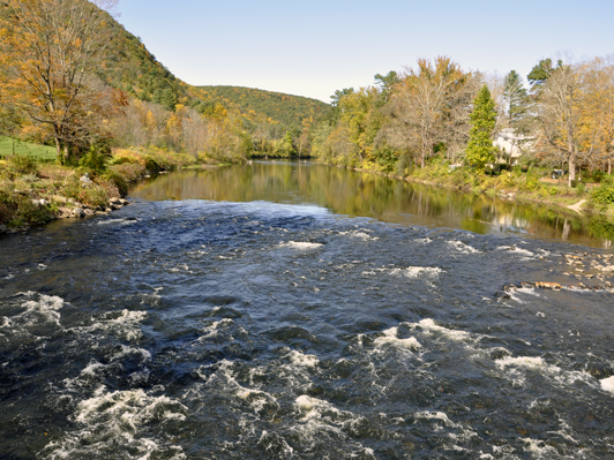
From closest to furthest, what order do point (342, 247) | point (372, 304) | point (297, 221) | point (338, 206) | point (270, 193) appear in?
1. point (372, 304)
2. point (342, 247)
3. point (297, 221)
4. point (338, 206)
5. point (270, 193)

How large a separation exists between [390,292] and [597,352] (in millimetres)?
5979

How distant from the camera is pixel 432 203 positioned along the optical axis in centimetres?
3664

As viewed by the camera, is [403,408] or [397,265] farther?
[397,265]

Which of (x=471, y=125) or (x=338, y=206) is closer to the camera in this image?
(x=338, y=206)

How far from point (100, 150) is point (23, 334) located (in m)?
39.4

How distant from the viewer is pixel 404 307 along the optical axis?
12.0 meters

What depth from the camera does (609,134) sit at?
38.7 meters

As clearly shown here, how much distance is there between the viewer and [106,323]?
10.4 meters

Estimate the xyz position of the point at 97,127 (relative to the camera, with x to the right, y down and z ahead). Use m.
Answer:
(-18.72, -9.19, 34.57)

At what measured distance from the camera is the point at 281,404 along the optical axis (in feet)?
24.2

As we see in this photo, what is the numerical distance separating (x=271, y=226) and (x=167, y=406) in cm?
1710

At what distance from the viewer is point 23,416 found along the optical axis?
6874 millimetres

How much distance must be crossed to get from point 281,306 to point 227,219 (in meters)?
14.7

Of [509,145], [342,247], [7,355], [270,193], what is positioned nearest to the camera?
[7,355]

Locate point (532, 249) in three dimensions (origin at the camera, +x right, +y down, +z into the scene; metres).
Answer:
(12.01, 1.05, 19.81)

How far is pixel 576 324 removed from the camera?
1108 centimetres

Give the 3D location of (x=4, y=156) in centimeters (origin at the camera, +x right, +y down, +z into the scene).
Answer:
(-2198, -536, 2827)

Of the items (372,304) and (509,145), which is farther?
(509,145)

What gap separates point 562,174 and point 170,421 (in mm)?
51373

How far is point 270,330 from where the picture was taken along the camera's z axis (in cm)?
1040

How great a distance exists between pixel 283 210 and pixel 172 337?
21.1 metres

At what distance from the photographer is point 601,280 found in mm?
15038
